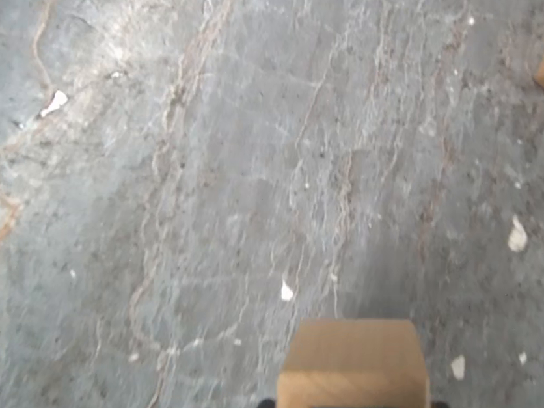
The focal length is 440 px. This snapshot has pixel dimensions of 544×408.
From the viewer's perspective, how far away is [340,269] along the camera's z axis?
15.6cm

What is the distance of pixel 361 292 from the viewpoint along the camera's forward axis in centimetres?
15.7

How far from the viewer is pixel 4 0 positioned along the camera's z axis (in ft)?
0.483

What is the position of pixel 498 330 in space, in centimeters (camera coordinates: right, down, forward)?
(8.8, 4.6, 16.0)

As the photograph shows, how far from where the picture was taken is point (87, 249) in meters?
0.154

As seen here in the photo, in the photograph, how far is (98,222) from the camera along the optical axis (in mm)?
153

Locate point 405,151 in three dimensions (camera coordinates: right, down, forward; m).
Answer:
(0.049, -0.018, 0.153)

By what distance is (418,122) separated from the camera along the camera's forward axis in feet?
0.499

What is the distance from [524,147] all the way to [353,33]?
0.078 metres

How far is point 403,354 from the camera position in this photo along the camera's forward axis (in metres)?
0.085

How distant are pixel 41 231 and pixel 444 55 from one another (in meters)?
0.145

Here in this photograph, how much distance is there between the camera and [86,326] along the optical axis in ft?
0.512

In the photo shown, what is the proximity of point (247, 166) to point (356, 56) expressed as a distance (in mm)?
53

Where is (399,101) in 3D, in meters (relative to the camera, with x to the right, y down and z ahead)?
(0.047, -0.035, 0.151)

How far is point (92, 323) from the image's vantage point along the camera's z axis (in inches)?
6.15

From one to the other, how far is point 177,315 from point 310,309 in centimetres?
4.4

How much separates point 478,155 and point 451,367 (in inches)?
3.00

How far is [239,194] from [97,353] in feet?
0.209
